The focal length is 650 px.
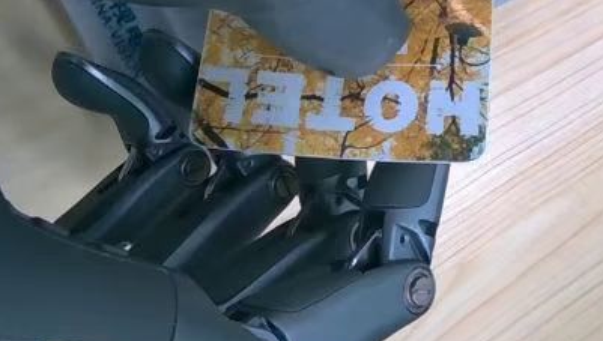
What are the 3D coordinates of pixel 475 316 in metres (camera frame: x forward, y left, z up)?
(0.242, -0.067, -0.056)

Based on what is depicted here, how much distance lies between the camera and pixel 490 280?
9.45 inches

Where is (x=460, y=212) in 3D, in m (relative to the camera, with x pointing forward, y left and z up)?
(0.230, -0.058, -0.015)

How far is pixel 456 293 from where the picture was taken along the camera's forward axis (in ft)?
0.778

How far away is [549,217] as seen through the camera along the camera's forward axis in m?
0.241

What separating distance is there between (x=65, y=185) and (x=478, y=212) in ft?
0.451

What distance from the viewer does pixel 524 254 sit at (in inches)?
9.51

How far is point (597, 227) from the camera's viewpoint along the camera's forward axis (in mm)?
249

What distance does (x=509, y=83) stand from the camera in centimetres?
22.3

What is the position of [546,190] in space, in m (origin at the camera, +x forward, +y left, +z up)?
(0.238, -0.094, -0.007)

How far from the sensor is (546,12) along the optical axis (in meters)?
0.220

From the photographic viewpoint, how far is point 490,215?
0.766 ft

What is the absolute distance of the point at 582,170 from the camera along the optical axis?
24.0 centimetres

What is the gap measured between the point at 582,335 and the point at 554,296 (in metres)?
0.026
